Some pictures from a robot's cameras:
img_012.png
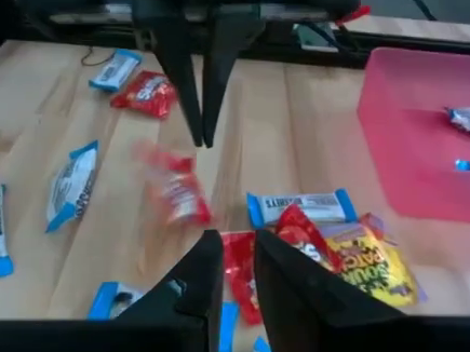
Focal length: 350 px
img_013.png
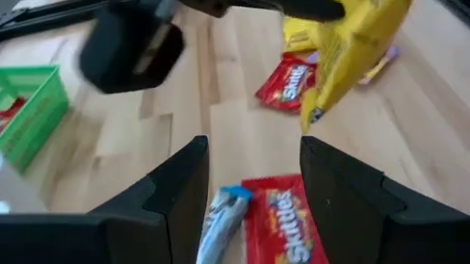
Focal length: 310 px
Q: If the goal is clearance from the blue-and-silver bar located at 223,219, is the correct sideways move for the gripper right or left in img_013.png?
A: right
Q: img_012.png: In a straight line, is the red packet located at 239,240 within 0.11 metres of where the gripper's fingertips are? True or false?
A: false
